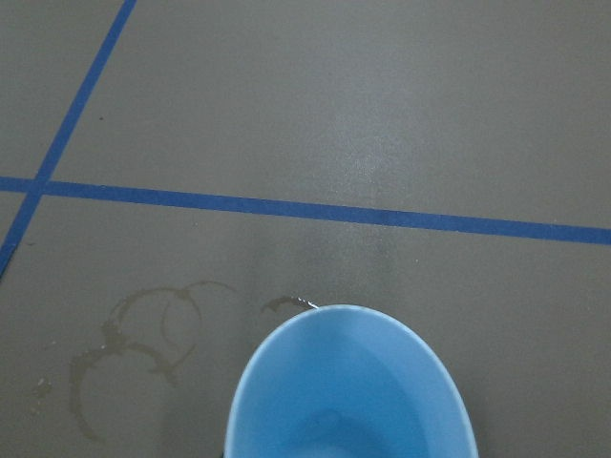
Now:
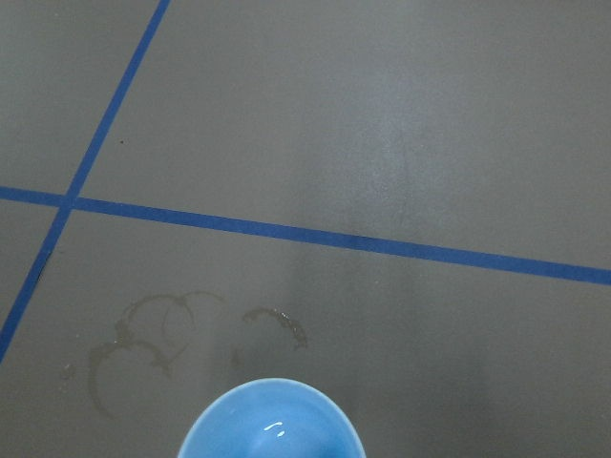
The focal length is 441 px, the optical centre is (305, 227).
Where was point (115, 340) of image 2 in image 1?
[103, 345]
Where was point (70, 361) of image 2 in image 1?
[44, 375]
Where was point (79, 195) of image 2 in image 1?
[51, 178]
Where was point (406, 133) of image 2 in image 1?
[428, 100]
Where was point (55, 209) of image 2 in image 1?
[22, 195]
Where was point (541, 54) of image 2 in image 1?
[559, 20]
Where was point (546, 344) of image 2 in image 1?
out of view
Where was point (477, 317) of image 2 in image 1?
[537, 293]
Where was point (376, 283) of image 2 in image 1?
[416, 262]
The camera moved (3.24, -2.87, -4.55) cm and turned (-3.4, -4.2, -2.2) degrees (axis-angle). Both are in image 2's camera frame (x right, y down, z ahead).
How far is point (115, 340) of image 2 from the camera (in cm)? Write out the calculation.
In image 1: (103, 345)
Lens distortion: small
With the camera's turn undone = (103, 345) rotated by (3.4, 4.2, 2.2) degrees = (140, 307)
Parallax in y = 307 - 340 = -33 px
Pixels from centre = 307 - 227 = 80 px
Depth = (focal length * move down - pixels from centre * move ahead) / parallax = (441 * (-2.87) - 80 * (-4.55)) / (-33) = (-1265.67 - (-364)) / (-33) = -901.67 / (-33) = 27.3 cm
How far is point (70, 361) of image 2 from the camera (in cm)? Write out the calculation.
In image 1: (44, 375)
Lens distortion: small
With the camera's turn undone = (44, 375) rotated by (3.4, 4.2, 2.2) degrees = (85, 332)
Parallax in y = 332 - 361 = -29 px
Pixels from centre = 332 - 227 = 105 px
Depth = (focal length * move down - pixels from centre * move ahead) / parallax = (441 * (-2.87) - 105 * (-4.55)) / (-29) = (-1265.67 - (-477.75)) / (-29) = -787.92 / (-29) = 27.2 cm
